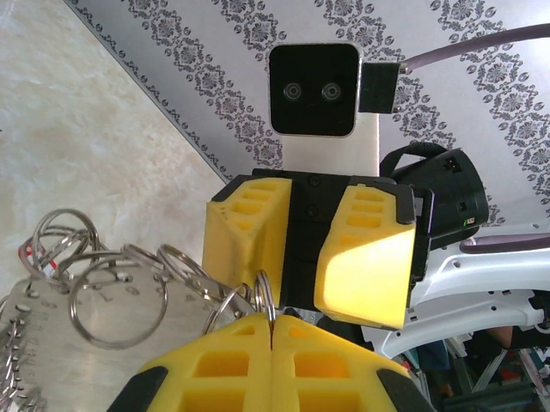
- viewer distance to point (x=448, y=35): 0.537 metres
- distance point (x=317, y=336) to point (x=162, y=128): 0.567 metres
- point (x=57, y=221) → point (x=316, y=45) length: 0.331 metres
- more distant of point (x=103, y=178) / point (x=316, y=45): Point (x=103, y=178)
